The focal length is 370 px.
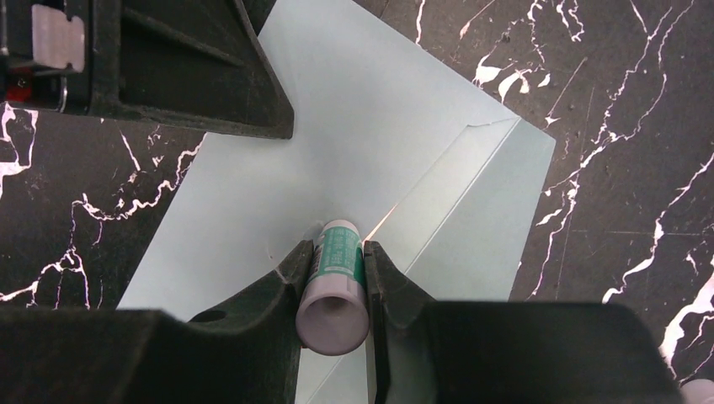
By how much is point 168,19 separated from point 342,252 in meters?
0.086

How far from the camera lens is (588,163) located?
0.515 ft

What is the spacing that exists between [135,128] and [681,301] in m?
0.265

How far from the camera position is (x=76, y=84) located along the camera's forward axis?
7.8 centimetres

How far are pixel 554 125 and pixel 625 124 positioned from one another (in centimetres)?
2.9

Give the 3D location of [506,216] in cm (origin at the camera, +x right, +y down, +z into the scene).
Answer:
(6.7, 0.5, 16.4)

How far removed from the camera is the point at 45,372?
3.0 cm

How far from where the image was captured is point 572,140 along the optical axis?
15.5cm

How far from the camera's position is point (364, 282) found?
4.59 inches

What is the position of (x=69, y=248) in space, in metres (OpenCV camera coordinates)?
(-0.144, 0.021, 0.180)

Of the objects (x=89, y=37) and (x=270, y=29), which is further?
(x=270, y=29)

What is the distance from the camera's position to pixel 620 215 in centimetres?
16.2

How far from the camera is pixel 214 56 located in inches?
4.52

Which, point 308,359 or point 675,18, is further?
point 308,359

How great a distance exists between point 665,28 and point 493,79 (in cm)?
6.8

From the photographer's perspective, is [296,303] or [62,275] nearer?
[296,303]

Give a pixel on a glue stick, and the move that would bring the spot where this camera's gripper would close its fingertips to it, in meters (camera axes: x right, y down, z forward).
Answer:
[336, 278], offset (0.002, 0.004, -0.043)

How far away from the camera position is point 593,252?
0.167 m
